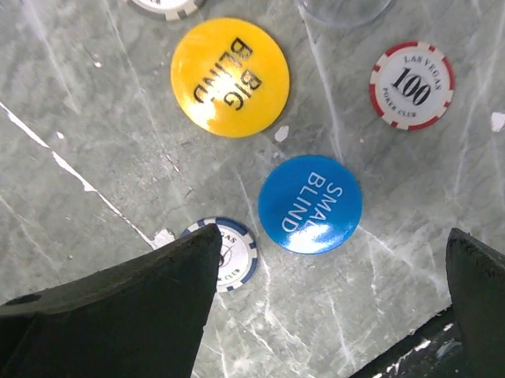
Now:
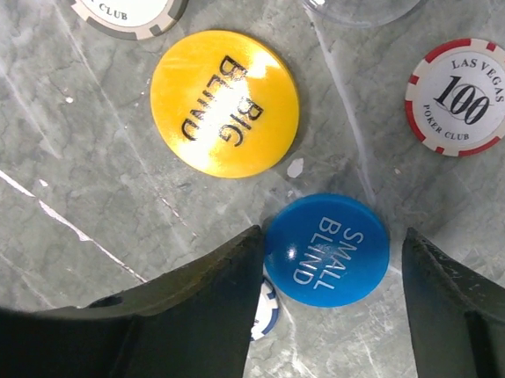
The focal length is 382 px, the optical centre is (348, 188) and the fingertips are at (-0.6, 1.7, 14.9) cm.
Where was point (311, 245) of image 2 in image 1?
[299, 196]
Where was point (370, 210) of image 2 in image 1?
[347, 169]
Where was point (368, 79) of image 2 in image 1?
[342, 66]
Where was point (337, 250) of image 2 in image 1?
[320, 202]
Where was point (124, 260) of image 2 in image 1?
[123, 211]
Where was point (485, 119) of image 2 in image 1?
[427, 102]
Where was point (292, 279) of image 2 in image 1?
[280, 226]
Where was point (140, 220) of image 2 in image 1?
[143, 173]
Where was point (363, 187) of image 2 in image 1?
[335, 153]
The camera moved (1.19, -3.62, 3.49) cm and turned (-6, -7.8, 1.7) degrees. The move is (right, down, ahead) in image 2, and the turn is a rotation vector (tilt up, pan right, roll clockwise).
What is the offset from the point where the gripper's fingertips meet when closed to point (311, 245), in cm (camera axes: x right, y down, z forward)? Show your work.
In image 1: (299, 196)
Lens distortion: small
With the camera's turn undone = (299, 196) rotated by (6, 7.8, -1.7) degrees = (351, 157)
Disparity in y = 157 - 245 = -88 px
Pixels from centre = 157 - 188 = -31 px
Depth = (focal length · move down - pixels from centre · move ahead) / disparity = (382 · (-3.62) - (-31) · 3.49) / (-88) = (-1382.84 - (-108.19)) / (-88) = -1274.65 / (-88) = 14.5 cm
Right of the camera = (x - centre x) · depth / focal length = (311 - 348) · 14.5 / 382 = -1.4 cm
Down from the camera = (y - centre y) · depth / focal length = (245 - 188) · 14.5 / 382 = 2.2 cm
From the fingertips = (right, down, depth) - fingertips = (-1.4, 2.2, 14.5) - (-0.6, 1.7, 14.9) = (-0.8, 0.5, -0.4) cm
Between the fingers? yes
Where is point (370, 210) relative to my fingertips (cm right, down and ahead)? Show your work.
In image 1: (347, 169)
Lens distortion: small
With the camera's turn undone = (347, 169) rotated by (6, 7.8, -1.7) degrees = (398, 127)
Disparity in y = 127 - 210 = -83 px
Pixels from centre = 127 - 188 = -61 px
Depth = (focal length · move down - pixels from centre · move ahead) / disparity = (382 · (-3.62) - (-61) · 3.49) / (-83) = (-1382.84 - (-212.89)) / (-83) = -1169.95 / (-83) = 14.1 cm
Right of the camera = (x - centre x) · depth / focal length = (370 - 348) · 14.1 / 382 = 0.8 cm
Down from the camera = (y - centre y) · depth / focal length = (210 - 188) · 14.1 / 382 = 0.8 cm
From the fingertips = (right, down, depth) - fingertips = (0.8, 0.8, 14.1) - (-0.6, 1.7, 14.9) = (1.4, -0.9, -0.8) cm
Between the fingers? maybe
